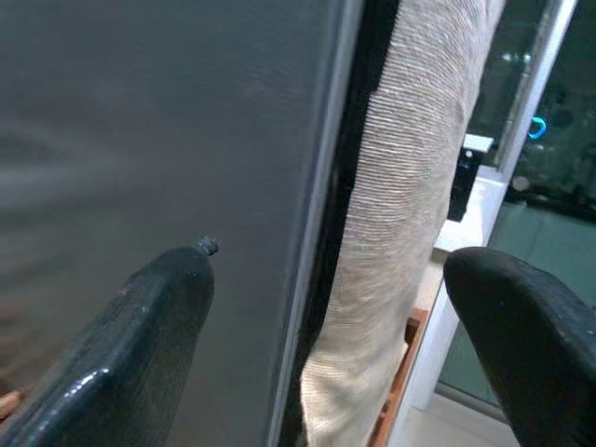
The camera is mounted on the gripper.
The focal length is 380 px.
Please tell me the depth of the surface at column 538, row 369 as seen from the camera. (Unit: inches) ~2.6 in
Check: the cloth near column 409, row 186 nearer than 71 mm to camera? no
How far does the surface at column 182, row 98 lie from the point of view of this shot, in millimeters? ~163 mm
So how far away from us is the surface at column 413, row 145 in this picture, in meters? ~0.157 m
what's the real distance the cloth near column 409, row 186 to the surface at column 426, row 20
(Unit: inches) ~2.6 in
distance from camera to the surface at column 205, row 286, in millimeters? ~94 mm
